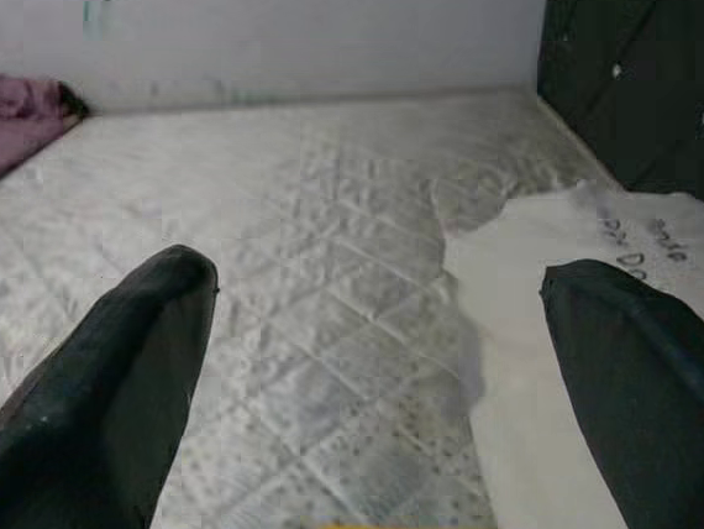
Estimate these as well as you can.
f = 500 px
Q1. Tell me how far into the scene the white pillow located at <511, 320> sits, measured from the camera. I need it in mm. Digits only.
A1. 479

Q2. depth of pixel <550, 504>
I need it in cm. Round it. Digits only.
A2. 35

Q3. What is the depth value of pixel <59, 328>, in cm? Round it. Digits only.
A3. 69

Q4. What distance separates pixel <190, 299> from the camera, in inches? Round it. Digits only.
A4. 3

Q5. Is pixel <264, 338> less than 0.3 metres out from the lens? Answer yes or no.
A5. no

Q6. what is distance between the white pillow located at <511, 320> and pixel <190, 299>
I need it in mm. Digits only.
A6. 434

